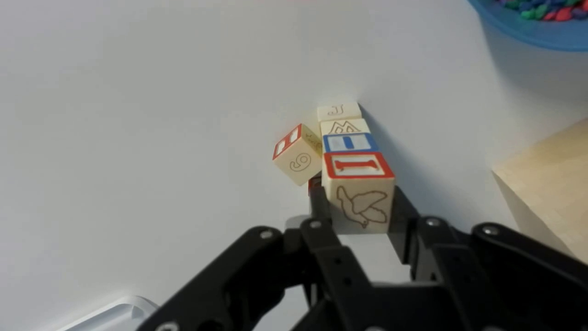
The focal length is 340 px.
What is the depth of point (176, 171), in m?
0.287
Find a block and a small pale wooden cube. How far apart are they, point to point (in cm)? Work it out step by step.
Block: pixel (358, 179), depth ≈ 15.2 cm
Small pale wooden cube: pixel (346, 111), depth ≈ 23.8 cm
Offset across the image ≈ 4.6 cm
Depth offset = 23.8 - 15.2 = 8.6 cm
Distance = √(offset across the image² + depth offset²) = √(4.6² + 8.6²) = 9.8 cm
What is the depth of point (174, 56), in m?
0.241
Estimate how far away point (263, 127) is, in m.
0.265
